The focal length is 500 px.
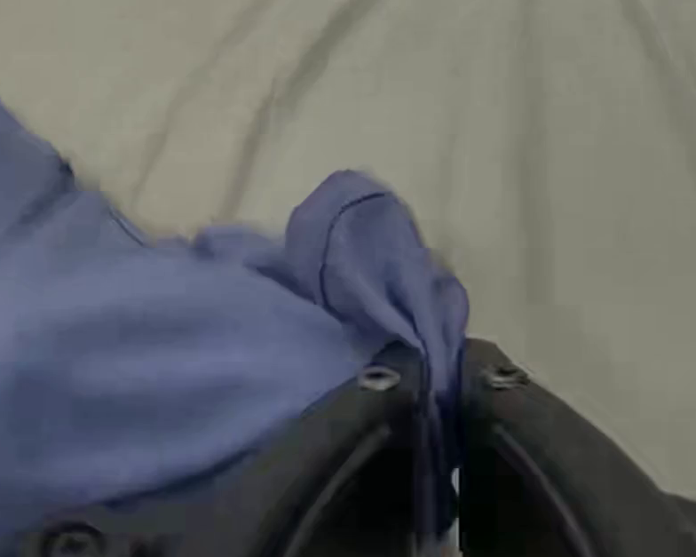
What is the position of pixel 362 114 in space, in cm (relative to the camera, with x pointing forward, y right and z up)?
(23.4, 0.6, 7.9)

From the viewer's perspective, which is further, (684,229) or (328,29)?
(328,29)

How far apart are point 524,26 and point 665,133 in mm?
108

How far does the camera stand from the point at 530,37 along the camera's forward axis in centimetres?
24.6

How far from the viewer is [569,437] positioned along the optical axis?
0.269 ft

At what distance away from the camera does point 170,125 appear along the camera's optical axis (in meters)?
0.250

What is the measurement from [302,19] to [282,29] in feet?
0.047

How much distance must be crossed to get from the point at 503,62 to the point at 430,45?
4.3 cm

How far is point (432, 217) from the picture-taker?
20.1cm

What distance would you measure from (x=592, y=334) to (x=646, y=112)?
4.91 inches

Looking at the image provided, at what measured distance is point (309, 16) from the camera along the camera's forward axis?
0.283 m

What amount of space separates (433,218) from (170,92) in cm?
16.9

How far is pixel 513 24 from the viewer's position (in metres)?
0.254

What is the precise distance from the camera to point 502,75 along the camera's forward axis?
23.4 cm

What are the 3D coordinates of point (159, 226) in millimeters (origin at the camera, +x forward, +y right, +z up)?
(220, -85, 20)

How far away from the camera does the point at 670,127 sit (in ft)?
0.660

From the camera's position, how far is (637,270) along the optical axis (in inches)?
6.87

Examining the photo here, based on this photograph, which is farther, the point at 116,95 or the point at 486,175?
the point at 116,95

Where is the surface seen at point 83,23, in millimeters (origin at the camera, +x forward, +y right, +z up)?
(327, -216, 178)

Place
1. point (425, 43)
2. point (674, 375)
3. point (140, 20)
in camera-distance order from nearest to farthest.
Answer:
point (674, 375) < point (425, 43) < point (140, 20)

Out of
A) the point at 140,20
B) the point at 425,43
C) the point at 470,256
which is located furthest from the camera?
the point at 140,20

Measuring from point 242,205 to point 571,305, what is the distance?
0.141 meters

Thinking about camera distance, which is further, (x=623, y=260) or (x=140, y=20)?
(x=140, y=20)
